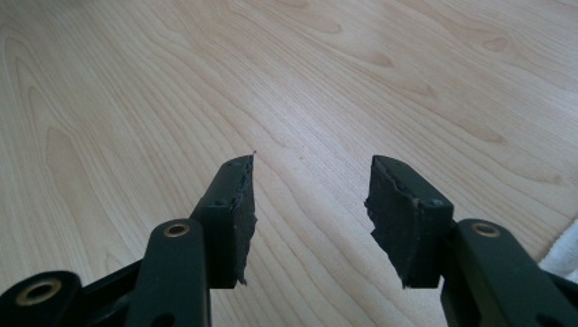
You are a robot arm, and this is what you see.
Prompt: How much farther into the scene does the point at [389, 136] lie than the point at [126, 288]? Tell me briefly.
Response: It's 11.7 cm farther away.

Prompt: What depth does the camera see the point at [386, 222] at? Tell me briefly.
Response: The point at [386, 222] sits about 8.8 cm away.

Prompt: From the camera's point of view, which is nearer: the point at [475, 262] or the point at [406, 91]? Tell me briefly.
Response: Should be the point at [475, 262].

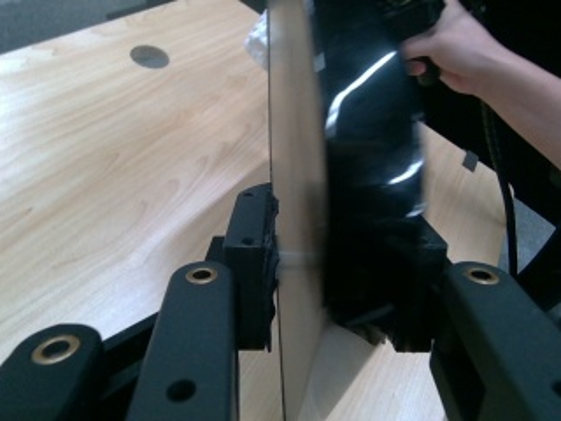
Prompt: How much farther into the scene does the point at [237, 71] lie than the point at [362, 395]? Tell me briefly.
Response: It's 21.3 cm farther away.

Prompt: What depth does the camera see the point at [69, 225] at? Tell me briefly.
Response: The point at [69, 225] sits about 32.8 cm away.

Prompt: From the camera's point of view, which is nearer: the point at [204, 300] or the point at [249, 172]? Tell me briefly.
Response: Should be the point at [204, 300].

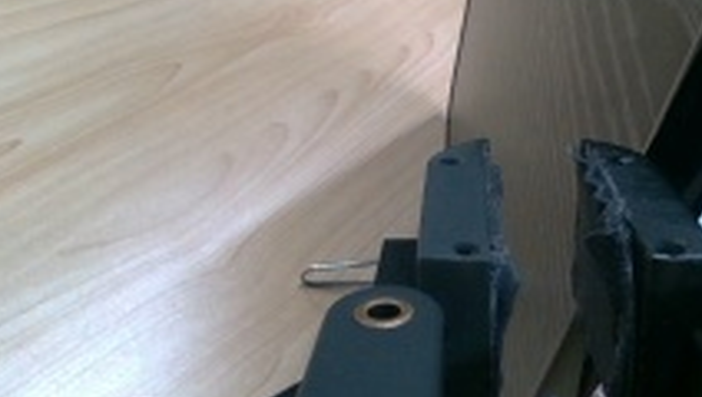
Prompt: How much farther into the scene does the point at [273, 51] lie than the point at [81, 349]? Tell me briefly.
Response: It's 14.9 cm farther away.

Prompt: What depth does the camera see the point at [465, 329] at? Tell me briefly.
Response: The point at [465, 329] sits about 8.2 cm away.

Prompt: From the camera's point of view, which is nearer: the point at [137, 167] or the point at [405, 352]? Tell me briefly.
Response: Should be the point at [405, 352].

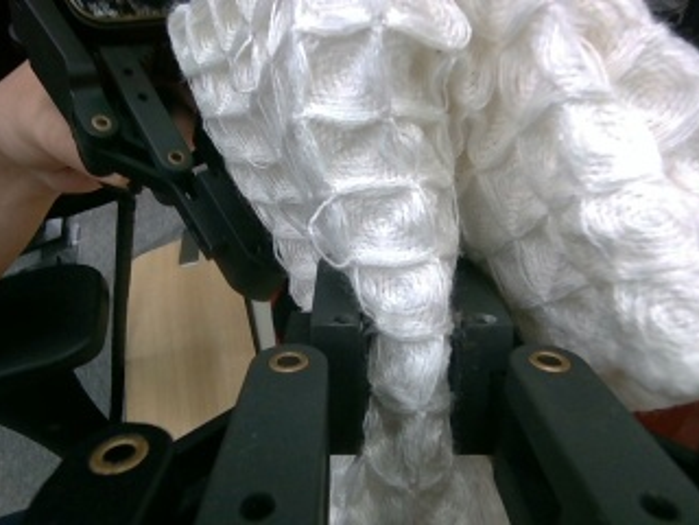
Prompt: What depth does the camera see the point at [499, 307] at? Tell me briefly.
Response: The point at [499, 307] sits about 7.9 cm away.

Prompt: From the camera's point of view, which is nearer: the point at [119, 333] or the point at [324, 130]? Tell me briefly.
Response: Should be the point at [324, 130].

